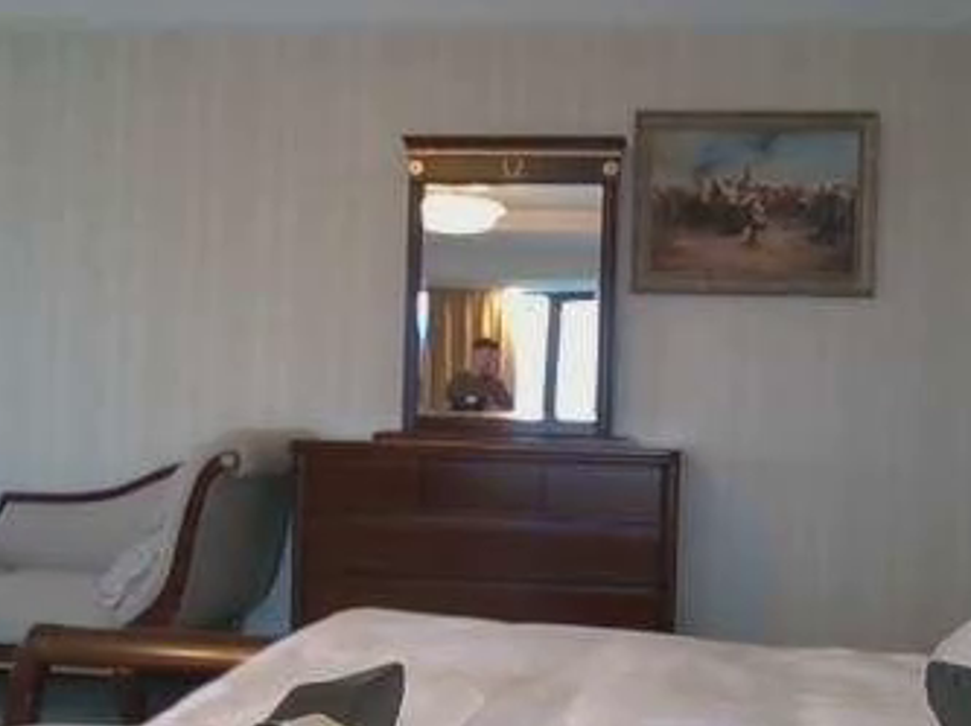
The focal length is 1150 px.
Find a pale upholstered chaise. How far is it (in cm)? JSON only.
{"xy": [176, 546], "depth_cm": 303.8}
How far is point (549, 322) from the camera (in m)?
3.622
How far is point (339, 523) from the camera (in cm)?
325.7
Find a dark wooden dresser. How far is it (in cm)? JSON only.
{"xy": [514, 532], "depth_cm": 322.0}
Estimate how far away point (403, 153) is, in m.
3.598
